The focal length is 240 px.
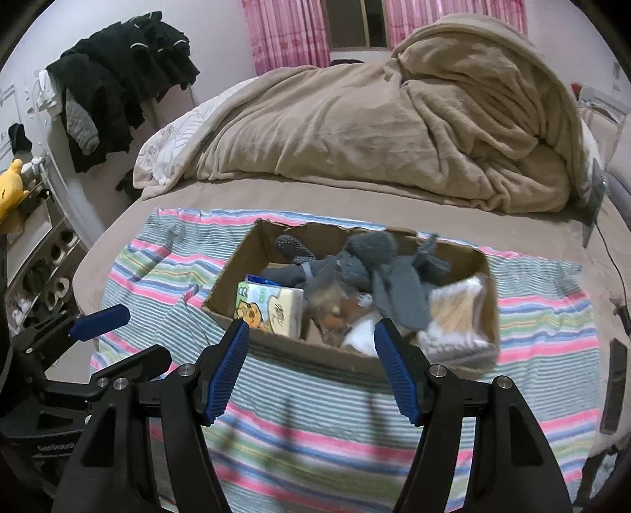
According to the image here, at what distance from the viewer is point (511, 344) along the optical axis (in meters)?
0.180

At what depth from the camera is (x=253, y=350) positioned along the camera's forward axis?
9.27 inches

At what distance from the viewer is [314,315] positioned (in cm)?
21.9

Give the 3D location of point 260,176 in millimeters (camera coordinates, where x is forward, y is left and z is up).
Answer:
(547, 122, 194)

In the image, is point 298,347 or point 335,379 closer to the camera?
point 298,347

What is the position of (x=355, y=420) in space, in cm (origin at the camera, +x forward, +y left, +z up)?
(17.9, -3.9, -14.4)

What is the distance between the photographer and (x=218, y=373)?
7.7 cm

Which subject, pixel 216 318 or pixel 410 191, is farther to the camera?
pixel 410 191

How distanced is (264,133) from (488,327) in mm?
515

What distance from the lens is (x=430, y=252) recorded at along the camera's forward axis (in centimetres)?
18.9

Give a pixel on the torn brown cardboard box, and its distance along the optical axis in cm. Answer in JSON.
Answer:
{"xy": [355, 354], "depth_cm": 15.5}

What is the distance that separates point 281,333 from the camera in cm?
19.7

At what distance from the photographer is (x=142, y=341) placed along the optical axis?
272mm

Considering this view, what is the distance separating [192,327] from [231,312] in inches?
2.08

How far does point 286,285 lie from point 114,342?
30.4 cm

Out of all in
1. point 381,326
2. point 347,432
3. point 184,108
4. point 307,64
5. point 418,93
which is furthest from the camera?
point 307,64

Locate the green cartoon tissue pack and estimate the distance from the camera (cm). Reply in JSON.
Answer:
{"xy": [267, 307], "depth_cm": 20.5}

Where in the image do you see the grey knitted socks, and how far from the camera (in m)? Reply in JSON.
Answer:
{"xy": [394, 272], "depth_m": 0.192}

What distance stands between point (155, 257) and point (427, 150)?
1.685 ft

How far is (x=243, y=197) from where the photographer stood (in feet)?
1.623
